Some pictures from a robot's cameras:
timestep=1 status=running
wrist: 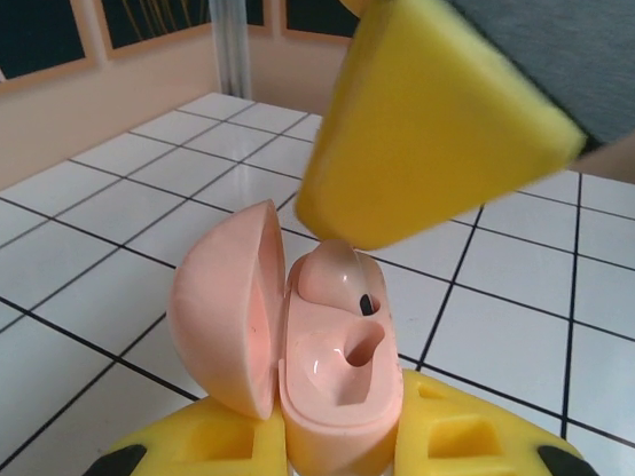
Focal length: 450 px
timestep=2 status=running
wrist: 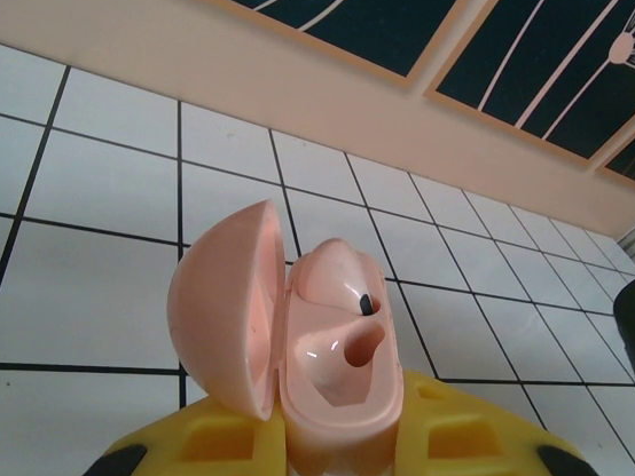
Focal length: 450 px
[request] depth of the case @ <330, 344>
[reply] Around 8.0 centimetres
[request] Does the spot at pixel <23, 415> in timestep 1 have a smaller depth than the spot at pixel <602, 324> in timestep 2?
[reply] Yes
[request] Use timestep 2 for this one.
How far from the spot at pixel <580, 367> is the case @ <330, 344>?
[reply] Around 48.7 centimetres
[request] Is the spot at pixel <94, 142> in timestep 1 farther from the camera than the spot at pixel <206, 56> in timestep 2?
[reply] Yes
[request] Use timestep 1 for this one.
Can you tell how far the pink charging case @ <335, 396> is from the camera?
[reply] Around 7.5 centimetres
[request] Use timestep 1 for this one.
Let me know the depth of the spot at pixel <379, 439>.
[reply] Around 6.8 centimetres
